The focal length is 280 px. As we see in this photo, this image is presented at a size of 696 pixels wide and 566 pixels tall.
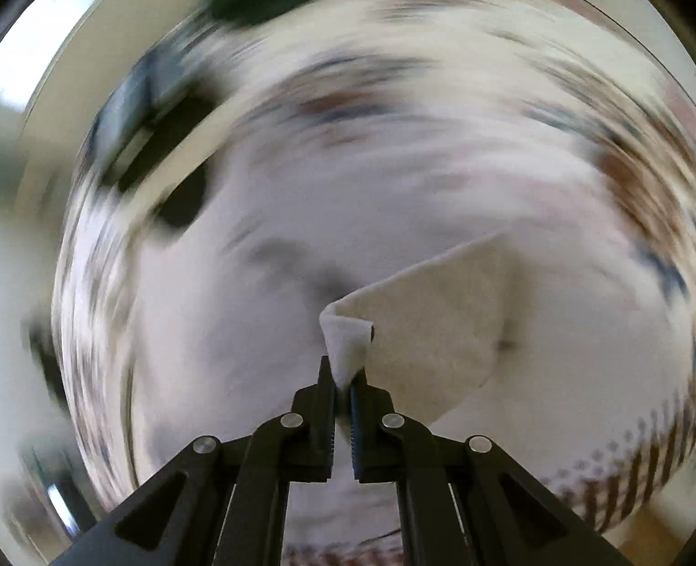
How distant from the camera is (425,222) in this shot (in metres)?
0.167

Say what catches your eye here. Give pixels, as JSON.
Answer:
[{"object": "cream garment", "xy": [439, 329]}]

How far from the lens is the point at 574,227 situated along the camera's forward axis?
0.142 m

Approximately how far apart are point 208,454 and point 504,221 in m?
0.187

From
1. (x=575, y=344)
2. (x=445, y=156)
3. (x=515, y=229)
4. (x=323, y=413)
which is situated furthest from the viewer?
(x=445, y=156)

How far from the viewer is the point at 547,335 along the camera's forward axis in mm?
129

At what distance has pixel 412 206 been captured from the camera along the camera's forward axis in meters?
0.171

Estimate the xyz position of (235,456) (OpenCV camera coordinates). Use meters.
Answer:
(-0.033, 0.050, 0.066)

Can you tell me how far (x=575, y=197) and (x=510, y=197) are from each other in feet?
0.185

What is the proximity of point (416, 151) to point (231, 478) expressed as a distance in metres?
0.212

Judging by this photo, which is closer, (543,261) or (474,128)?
(543,261)

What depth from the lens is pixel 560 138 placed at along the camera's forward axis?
155 millimetres

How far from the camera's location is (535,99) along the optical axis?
166 millimetres

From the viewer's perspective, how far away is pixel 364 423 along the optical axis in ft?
0.265

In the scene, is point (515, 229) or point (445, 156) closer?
point (515, 229)

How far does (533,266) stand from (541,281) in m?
0.010

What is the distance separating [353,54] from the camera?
0.236 metres

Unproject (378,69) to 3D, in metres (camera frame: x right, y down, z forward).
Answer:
(0.032, -0.211, 0.219)
